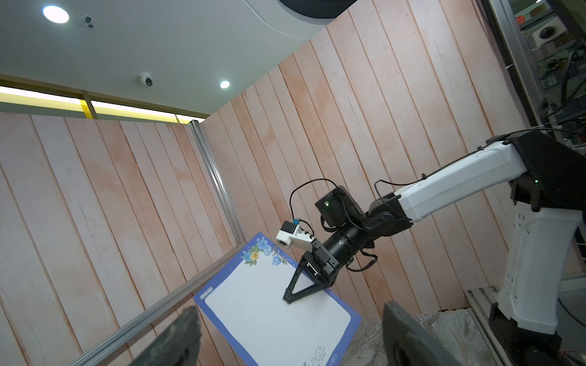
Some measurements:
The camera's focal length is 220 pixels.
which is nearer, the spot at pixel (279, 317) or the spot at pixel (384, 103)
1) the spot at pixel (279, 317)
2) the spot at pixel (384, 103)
1
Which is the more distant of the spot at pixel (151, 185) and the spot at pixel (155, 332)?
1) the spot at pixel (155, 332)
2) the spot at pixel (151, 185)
2
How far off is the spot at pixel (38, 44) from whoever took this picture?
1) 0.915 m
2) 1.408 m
2
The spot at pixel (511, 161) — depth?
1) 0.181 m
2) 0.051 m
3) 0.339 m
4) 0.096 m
3
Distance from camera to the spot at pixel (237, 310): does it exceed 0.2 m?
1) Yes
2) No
1
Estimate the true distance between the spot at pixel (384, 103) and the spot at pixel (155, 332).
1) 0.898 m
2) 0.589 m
1
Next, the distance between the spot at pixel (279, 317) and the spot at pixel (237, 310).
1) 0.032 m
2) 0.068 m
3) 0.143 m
2
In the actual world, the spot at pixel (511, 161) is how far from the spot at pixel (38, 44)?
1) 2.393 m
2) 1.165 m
1
